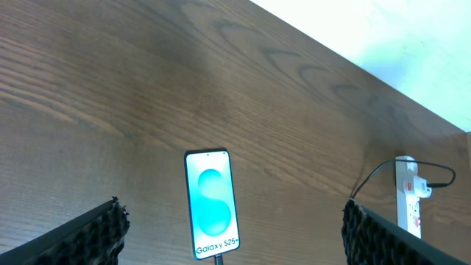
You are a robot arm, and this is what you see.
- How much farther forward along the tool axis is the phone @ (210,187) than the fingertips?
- The phone @ (210,187) is 0.227 m ahead.
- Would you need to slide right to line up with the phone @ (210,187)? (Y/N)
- N
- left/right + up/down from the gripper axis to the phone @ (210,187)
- You'd move 0.042 m left and 0.169 m down.
